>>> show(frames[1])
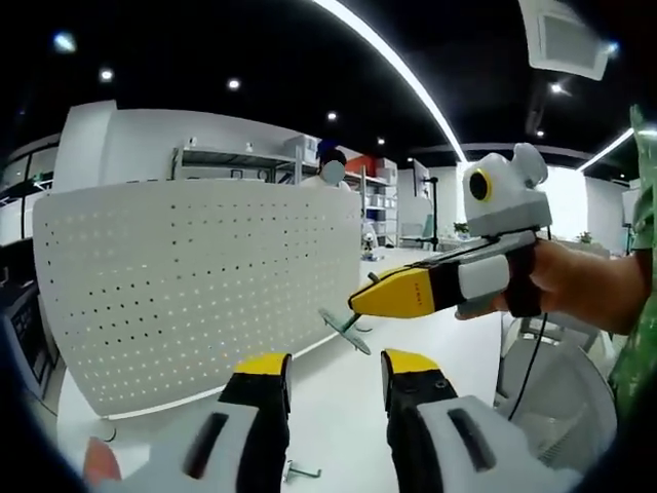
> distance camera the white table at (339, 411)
29.0cm
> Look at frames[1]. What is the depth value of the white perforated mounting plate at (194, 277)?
27.8cm
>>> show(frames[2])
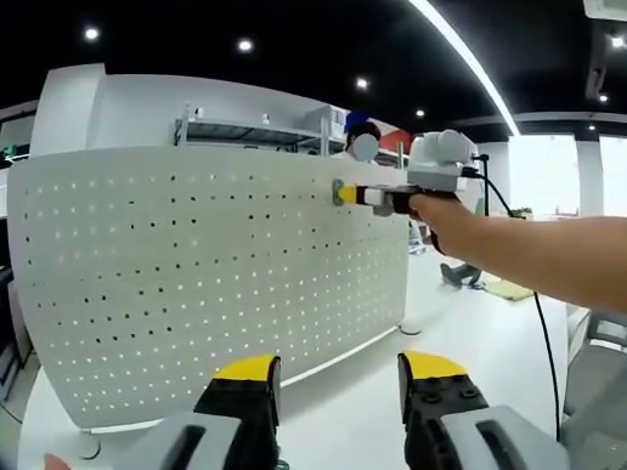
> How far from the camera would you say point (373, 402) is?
32.5cm
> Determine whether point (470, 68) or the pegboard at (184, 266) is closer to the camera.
The pegboard at (184, 266)
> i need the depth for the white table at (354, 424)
28.2cm
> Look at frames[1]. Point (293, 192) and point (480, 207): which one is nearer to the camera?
Point (480, 207)
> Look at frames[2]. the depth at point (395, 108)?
410.7cm
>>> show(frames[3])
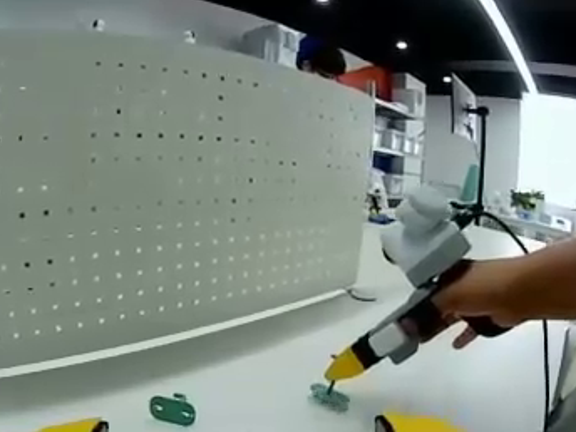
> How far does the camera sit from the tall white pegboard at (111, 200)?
34.1cm
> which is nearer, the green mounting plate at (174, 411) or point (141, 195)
The green mounting plate at (174, 411)
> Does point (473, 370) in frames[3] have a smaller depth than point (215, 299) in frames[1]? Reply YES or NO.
NO
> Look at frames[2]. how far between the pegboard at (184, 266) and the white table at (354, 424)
30.6cm
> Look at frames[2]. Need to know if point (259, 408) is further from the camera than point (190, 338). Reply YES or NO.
NO
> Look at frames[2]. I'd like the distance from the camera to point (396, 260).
53.9cm
